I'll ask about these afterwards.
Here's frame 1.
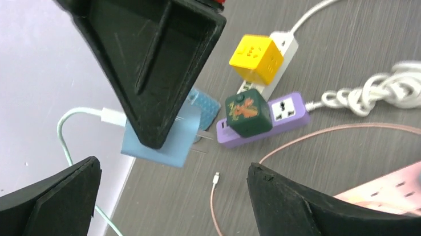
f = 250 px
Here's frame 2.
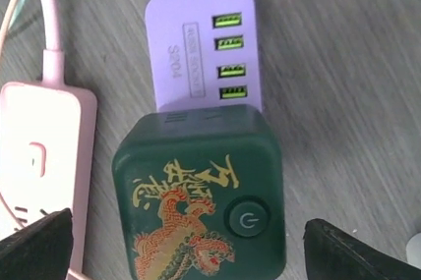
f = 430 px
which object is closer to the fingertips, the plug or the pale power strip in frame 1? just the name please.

plug

